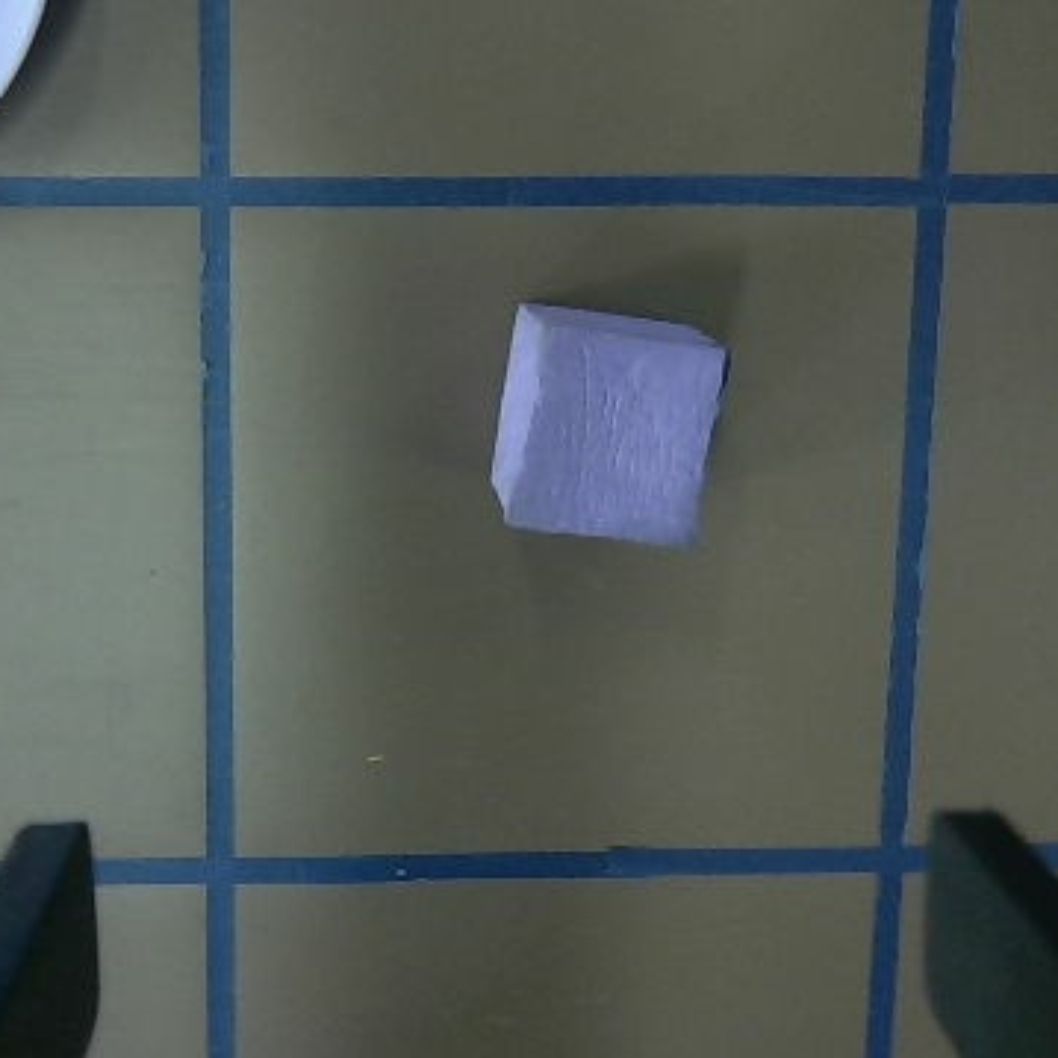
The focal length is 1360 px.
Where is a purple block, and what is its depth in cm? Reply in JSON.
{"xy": [611, 396], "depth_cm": 40.8}
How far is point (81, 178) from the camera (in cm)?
45.2
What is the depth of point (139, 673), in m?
0.475
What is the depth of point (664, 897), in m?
0.492
